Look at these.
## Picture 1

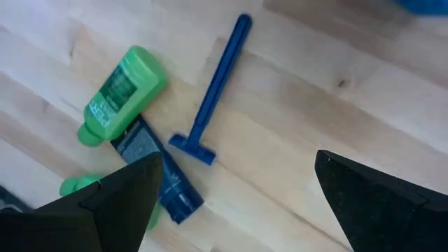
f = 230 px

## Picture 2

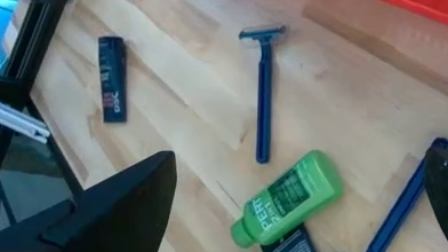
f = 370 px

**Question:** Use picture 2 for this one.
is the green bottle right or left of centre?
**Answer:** Right.

